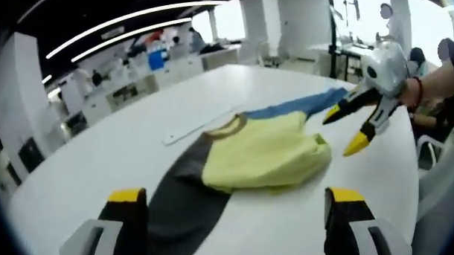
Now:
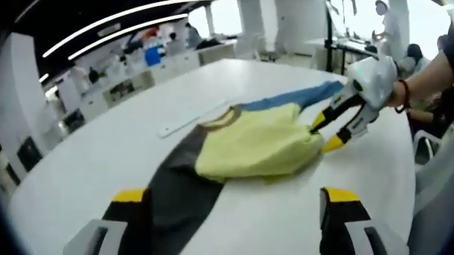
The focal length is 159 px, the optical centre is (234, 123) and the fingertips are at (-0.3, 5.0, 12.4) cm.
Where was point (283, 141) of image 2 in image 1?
[291, 151]
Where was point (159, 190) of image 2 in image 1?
[164, 199]
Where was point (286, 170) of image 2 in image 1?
[294, 180]
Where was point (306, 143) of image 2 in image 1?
[313, 153]
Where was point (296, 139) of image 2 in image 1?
[303, 149]
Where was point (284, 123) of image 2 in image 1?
[291, 132]
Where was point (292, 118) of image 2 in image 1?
[298, 127]
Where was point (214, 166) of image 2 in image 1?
[221, 176]
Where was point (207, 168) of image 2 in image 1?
[214, 178]
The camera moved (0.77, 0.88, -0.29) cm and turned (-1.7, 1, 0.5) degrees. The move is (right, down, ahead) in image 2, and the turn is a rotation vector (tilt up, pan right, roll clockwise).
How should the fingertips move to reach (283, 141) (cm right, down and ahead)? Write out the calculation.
Match in image 1: (291, 151)
Lens distortion: small
Without the rotation = (291, 151) rotated by (1.7, -1, -0.5) degrees = (288, 146)
Parallax in x = 288 - 283 = 5 px, too small to triangulate
Depth ≈ 24.8 cm
Right of the camera ≈ 8.0 cm
Down from the camera ≈ 2.9 cm
Offset = (right, down, depth) - fingertips = (8.0, 2.9, 24.8) - (-0.3, 5.0, 12.4) = (8.3, -2.1, 12.4) cm
Between the fingers? no
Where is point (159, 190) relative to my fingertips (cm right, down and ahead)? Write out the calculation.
Match in image 1: (164, 199)
Lens distortion: too large to triangulate
Depth ≈ 24.7 cm
Right of the camera ≈ -13.7 cm
Down from the camera ≈ 12.2 cm
Offset = (right, down, depth) - fingertips = (-13.7, 12.2, 24.7) - (-0.3, 5.0, 12.4) = (-13.4, 7.2, 12.3) cm
Between the fingers? no
